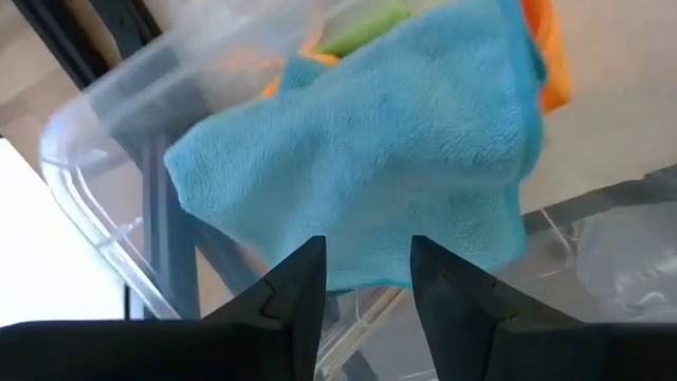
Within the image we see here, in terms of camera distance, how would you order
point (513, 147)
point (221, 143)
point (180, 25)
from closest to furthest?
point (513, 147)
point (221, 143)
point (180, 25)

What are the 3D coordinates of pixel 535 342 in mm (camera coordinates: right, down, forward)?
(29, 22, 50)

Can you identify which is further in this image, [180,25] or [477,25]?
[180,25]

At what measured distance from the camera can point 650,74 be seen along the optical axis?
9.44 inches

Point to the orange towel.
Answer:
(546, 58)

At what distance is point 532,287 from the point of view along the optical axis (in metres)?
0.35

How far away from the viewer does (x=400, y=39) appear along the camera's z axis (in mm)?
140

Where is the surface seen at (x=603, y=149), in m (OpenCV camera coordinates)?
(0.206, -0.034, 0.266)

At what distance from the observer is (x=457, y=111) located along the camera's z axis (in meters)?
0.13

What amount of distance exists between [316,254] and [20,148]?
0.34 metres

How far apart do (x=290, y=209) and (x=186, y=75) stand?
0.16m

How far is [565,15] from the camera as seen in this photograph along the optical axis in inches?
8.98

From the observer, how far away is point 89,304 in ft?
1.23

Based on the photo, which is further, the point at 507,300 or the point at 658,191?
the point at 658,191

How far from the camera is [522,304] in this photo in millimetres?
64

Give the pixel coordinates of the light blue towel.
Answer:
[370, 148]

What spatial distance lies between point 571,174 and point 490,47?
202 mm

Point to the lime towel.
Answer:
(365,24)

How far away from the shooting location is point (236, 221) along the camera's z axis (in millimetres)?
167
